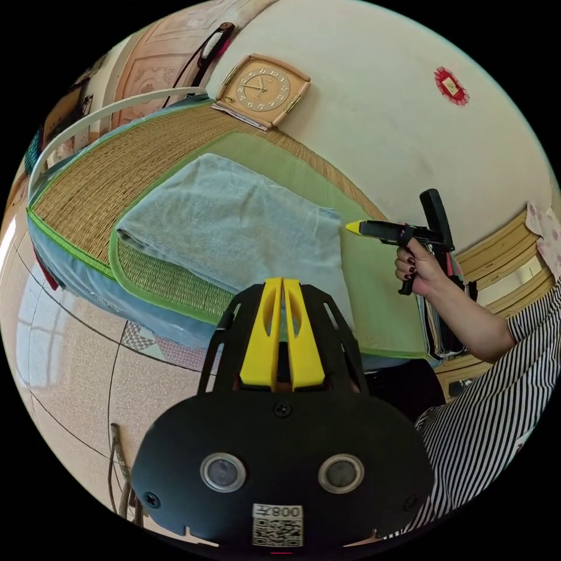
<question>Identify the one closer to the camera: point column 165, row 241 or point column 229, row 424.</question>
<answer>point column 229, row 424</answer>
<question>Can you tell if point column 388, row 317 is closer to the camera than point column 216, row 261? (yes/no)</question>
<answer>no</answer>
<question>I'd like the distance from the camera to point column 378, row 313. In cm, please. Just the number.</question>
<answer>55.0</answer>
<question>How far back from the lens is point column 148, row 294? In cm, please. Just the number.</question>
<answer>19.3</answer>
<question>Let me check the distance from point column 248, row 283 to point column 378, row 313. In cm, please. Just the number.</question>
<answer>51.9</answer>
